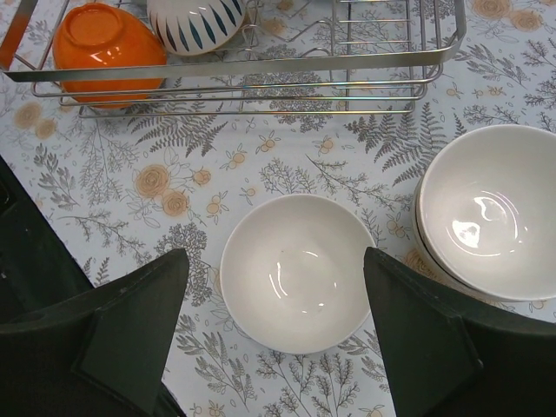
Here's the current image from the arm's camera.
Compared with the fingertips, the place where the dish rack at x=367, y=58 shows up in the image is higher.
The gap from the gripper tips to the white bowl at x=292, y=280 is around 6.5 in.
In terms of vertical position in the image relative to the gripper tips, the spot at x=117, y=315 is further down.
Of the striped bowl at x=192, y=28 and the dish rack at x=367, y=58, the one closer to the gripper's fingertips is the dish rack.
